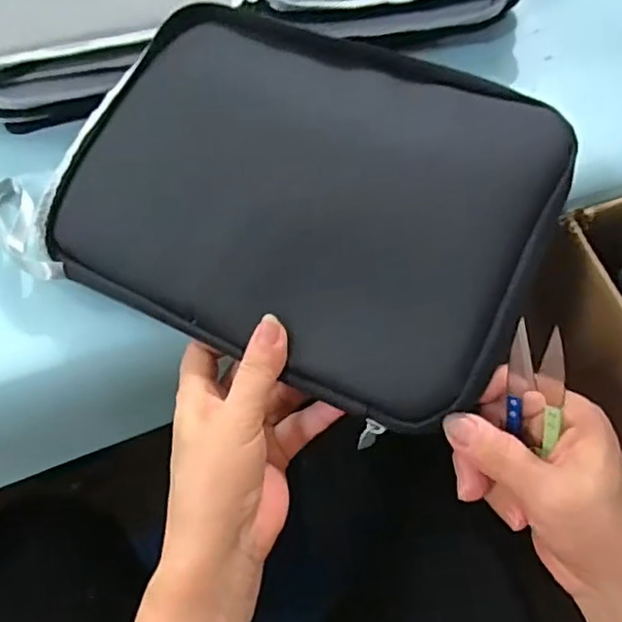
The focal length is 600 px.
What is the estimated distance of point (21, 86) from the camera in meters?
0.450

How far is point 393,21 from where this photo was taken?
0.470 m

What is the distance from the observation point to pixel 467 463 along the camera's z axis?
294 mm

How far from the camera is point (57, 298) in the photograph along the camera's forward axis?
15.34 inches

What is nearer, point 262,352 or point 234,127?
point 262,352

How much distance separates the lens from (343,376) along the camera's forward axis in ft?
1.025

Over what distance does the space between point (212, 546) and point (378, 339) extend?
5.20 inches

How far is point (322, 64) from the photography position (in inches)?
15.11

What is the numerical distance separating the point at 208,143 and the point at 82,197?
0.084m

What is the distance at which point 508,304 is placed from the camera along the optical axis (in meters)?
0.310

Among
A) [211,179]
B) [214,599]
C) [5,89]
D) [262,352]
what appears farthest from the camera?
[5,89]

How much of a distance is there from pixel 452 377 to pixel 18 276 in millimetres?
288

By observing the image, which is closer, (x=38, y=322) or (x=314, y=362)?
(x=314, y=362)

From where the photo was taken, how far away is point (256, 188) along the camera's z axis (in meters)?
0.351

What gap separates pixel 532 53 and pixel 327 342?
1.083 ft

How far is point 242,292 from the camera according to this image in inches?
12.83

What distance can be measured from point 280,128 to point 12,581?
0.425m

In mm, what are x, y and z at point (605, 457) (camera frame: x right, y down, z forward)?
(139, 69, 282)

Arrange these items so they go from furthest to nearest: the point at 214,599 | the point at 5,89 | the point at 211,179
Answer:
the point at 5,89 > the point at 211,179 > the point at 214,599

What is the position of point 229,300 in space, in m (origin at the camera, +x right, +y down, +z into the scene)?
(-0.045, -0.006, 0.327)

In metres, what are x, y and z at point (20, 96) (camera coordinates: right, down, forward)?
(-0.219, -0.161, 0.452)

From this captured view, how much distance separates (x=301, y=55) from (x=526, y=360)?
239mm

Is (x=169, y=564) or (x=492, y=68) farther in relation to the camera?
(x=492, y=68)
